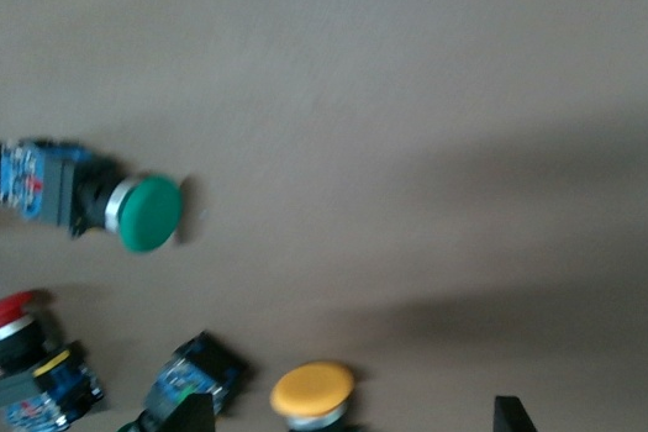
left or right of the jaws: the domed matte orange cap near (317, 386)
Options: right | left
left
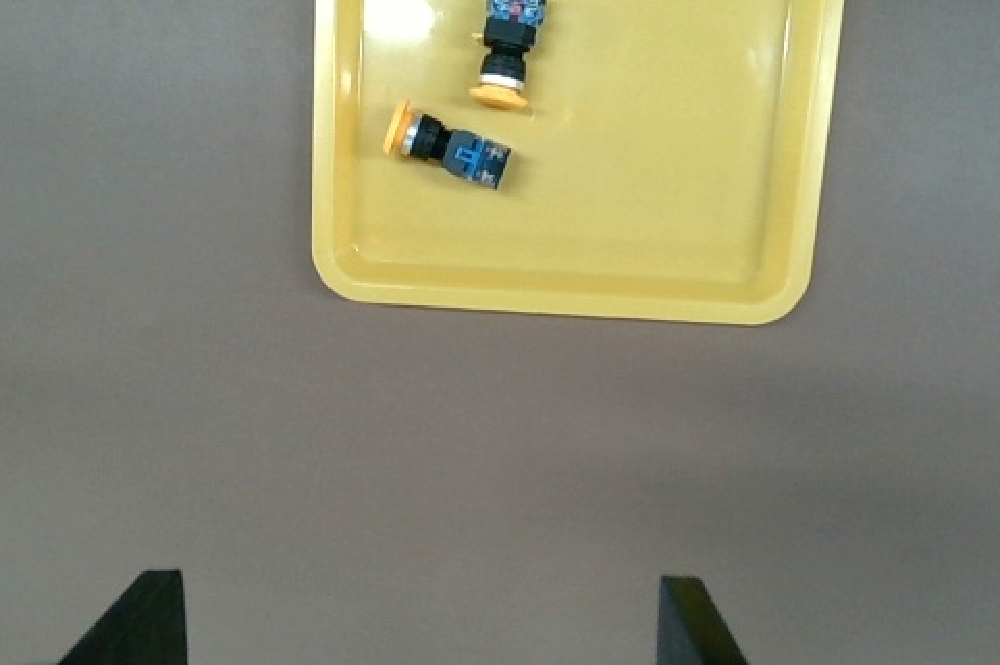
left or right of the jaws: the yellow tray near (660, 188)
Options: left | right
right
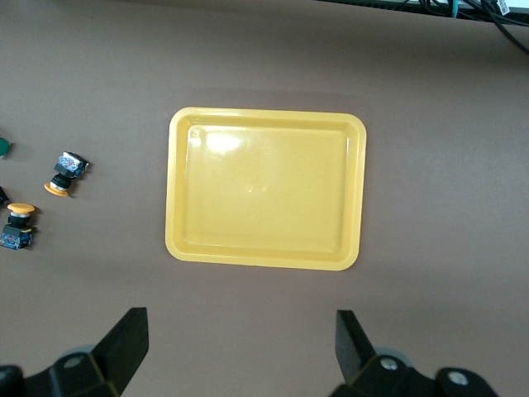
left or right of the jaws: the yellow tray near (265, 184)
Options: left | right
right
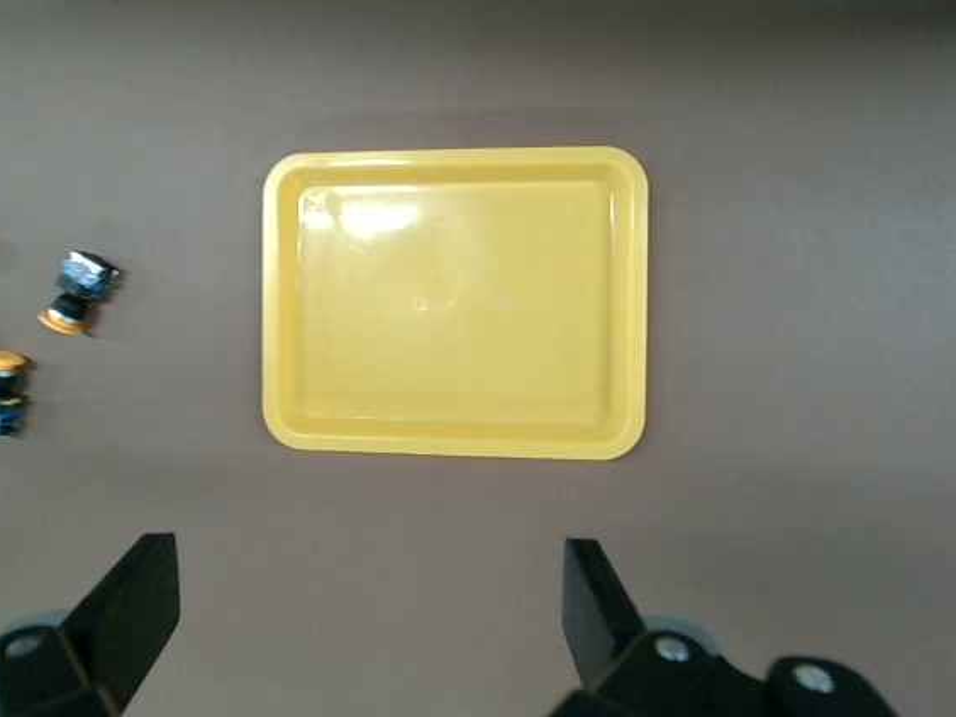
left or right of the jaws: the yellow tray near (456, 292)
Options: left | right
right
